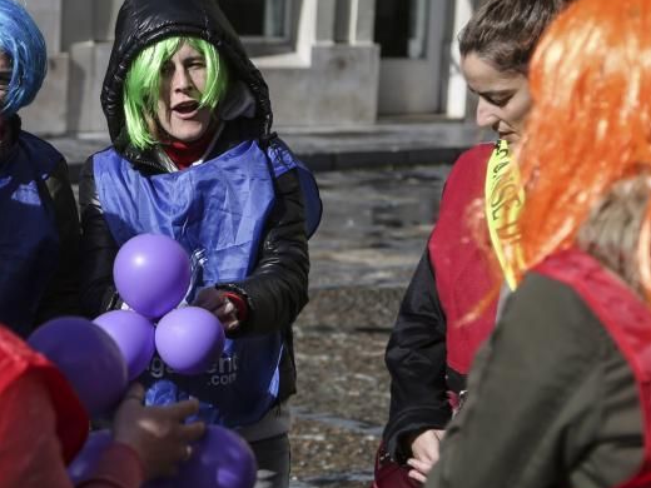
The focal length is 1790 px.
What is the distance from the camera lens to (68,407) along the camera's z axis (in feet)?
6.94

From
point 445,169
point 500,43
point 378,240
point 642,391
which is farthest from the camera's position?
point 445,169

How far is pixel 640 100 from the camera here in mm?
2078

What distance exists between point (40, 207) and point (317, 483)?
288 centimetres

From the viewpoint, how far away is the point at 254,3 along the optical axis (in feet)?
57.7

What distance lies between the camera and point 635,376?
6.55 ft

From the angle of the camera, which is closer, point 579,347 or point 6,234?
point 579,347

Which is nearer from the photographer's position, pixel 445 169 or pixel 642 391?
pixel 642 391

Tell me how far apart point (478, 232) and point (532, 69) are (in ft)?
2.99

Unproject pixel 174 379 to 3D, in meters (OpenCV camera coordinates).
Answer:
(-0.28, 0.26, 3.34)

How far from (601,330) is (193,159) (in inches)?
64.0

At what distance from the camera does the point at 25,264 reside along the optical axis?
3.30 meters

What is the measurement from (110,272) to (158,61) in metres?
0.42

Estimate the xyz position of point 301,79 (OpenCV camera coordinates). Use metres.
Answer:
(-0.24, -1.60, 17.41)

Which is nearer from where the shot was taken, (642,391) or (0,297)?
(642,391)

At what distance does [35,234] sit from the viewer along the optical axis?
3.32 meters

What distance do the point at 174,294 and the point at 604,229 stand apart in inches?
47.4

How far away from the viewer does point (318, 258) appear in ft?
34.9

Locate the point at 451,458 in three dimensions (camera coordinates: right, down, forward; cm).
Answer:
(15, 26, 214)

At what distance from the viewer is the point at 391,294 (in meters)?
9.52

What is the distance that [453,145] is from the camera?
54.7 feet

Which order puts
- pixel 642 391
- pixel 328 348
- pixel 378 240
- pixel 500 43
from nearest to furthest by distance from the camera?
pixel 642 391 → pixel 500 43 → pixel 328 348 → pixel 378 240

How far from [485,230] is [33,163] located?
0.89 meters
